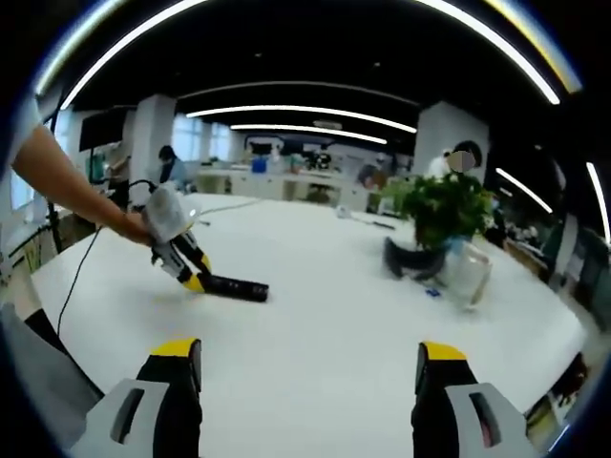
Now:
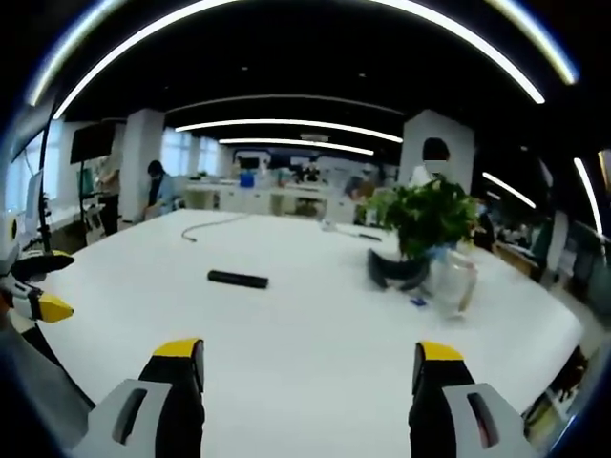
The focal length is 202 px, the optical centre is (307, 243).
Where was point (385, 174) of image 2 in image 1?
[398, 163]
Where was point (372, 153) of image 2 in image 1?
[386, 142]
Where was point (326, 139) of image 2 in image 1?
[340, 127]
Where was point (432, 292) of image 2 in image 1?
[447, 283]
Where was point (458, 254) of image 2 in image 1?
[474, 247]
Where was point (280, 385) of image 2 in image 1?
[297, 373]
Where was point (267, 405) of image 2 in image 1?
[285, 393]
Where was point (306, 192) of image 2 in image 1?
[320, 178]
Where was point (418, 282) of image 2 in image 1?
[433, 273]
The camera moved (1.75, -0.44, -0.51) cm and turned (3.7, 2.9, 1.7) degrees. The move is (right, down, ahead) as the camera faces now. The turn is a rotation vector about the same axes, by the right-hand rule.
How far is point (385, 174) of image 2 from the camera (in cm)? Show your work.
In image 1: (398, 163)
Lens distortion: too large to triangulate
Depth ≈ 384.0 cm
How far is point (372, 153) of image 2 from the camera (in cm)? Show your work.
In image 1: (386, 142)
Lens distortion: too large to triangulate
Depth ≈ 393.9 cm
